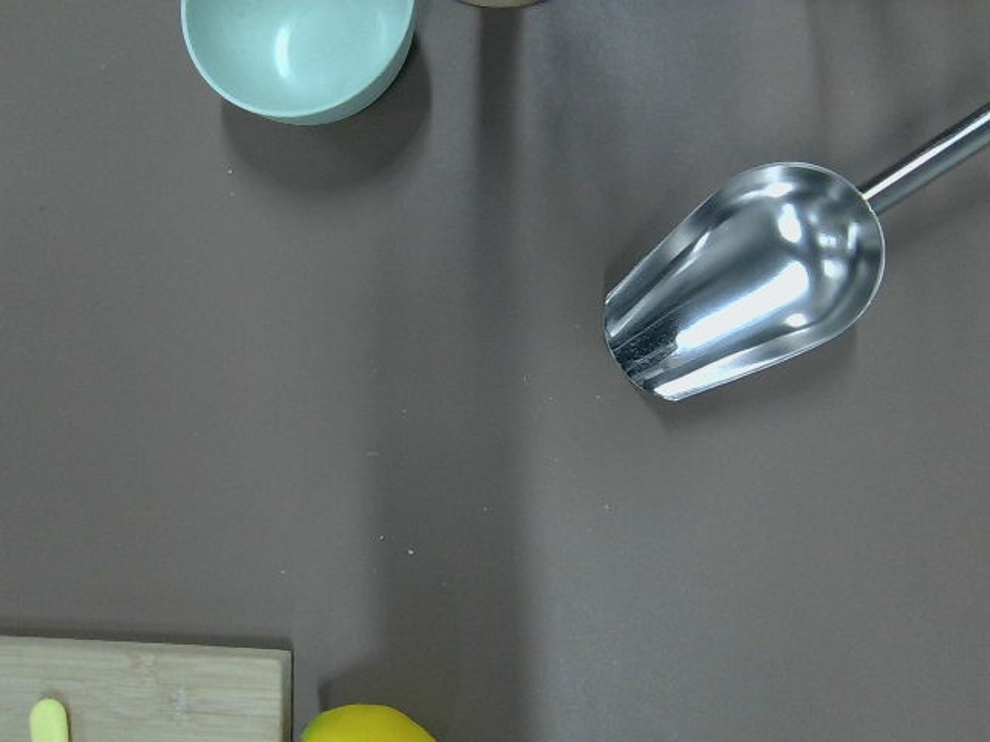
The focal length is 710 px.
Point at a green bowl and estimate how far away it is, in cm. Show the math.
Position in the image: (290, 61)
Edges: (194, 62), (402, 62)
Size in the image = 402 - 194 = 208 px
Real size: about 11.7 cm
Depth = focal length * real size / size in the image = 710 * 11.7 / 208 = 39.9 cm
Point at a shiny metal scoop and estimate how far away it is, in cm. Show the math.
Position in the image: (771, 269)
Edges: (772, 165), (843, 330)
Size in the image = sqrt((843 - 772)^2 + (330 - 165)^2) = 180 px
Real size: about 9.4 cm
Depth = focal length * real size / size in the image = 710 * 9.4 / 180 = 37.1 cm
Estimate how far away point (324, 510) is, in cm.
43.1
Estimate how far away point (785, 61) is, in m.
0.414
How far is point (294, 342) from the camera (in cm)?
44.0
